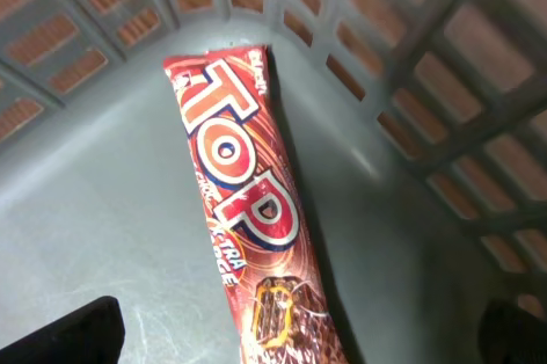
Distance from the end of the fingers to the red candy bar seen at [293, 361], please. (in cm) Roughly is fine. around 8 cm
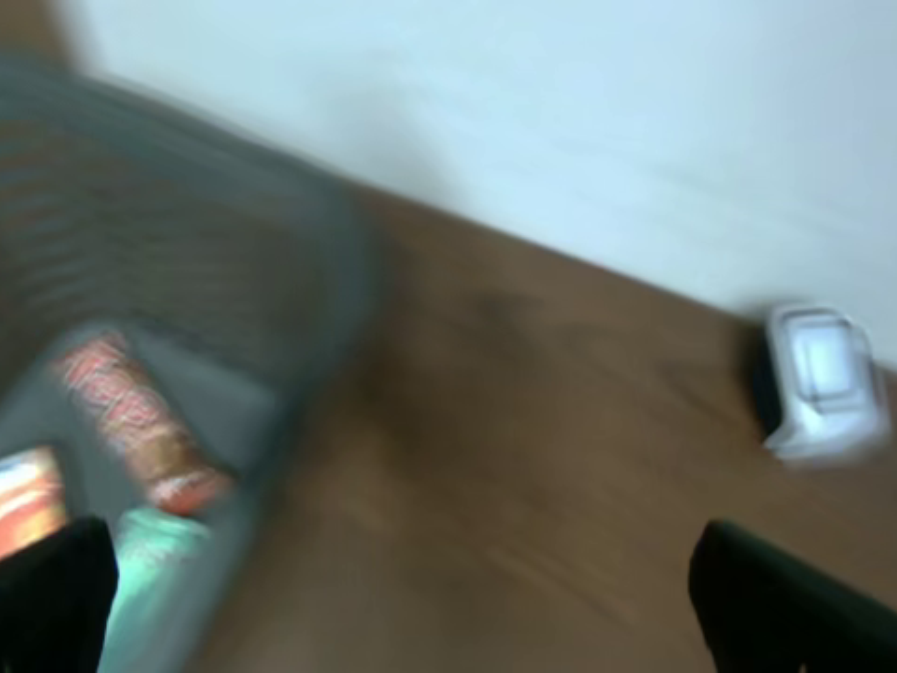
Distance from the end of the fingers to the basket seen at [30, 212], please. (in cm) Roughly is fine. around 39 cm
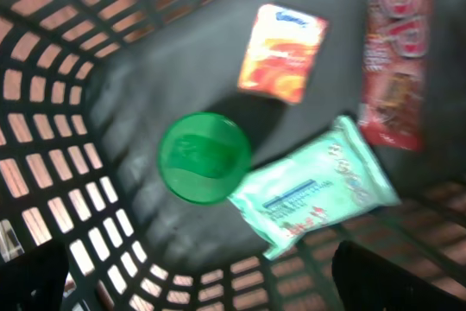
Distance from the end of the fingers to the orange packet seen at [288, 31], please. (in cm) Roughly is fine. around 20 cm
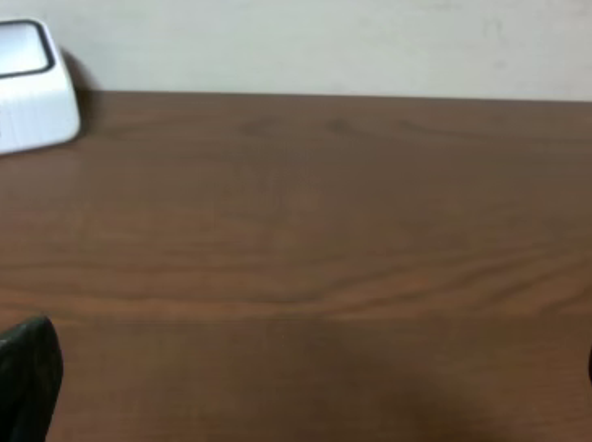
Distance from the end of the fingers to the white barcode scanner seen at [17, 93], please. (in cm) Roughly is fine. around 44 cm
